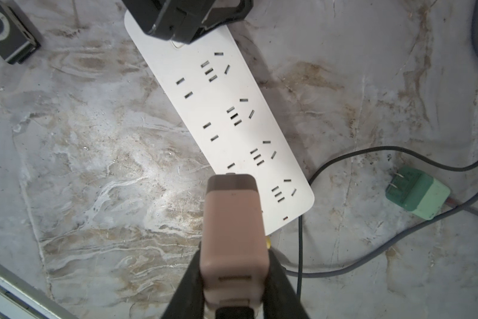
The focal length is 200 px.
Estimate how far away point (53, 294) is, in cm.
23.8
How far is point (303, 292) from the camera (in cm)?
25.8
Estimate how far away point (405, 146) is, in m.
0.227
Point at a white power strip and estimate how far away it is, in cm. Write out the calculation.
Position in the image: (202, 73)
Edges: (188, 129), (257, 86)
Size in pixels = sqrt((257 - 188)**2 + (129 - 86)**2) = 81 px
Actual size ~ 7.4 cm
Depth = focal length * actual size / size in pixels = 200 * 7.4 / 81 = 18.3 cm
